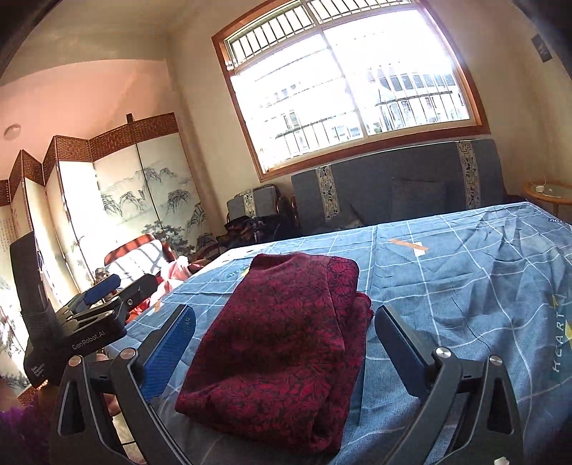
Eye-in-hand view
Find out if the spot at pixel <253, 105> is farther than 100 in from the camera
No
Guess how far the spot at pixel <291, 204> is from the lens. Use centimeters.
183.0 cm or so.
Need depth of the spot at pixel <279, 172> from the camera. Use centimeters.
Around 180.7 cm.
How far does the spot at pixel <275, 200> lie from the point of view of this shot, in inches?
That's 69.3 in.
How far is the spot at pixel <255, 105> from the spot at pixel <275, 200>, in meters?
It's about 1.002 m.
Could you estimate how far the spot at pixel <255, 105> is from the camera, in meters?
Around 1.808 m.
